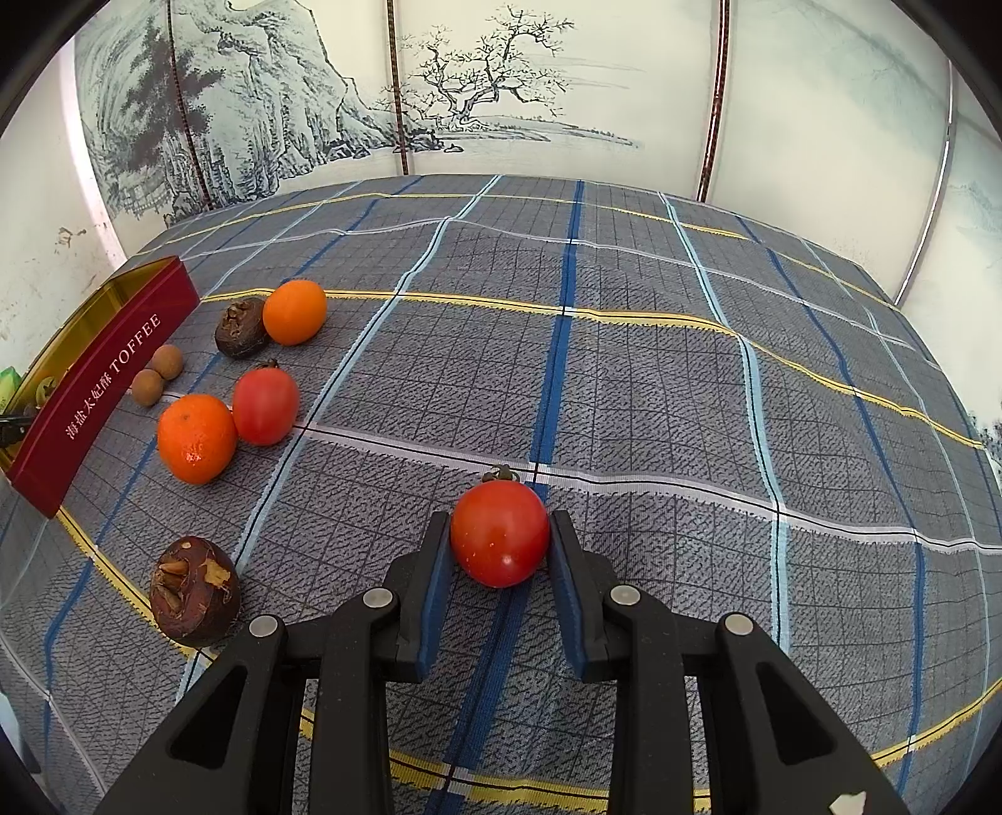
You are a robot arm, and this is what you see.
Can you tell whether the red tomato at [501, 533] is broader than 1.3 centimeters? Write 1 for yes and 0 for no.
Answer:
1
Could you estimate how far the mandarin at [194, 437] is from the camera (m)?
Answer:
0.12 meters
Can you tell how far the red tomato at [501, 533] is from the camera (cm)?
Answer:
10 centimeters
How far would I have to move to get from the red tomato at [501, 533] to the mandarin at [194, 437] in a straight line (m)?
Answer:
0.13 meters
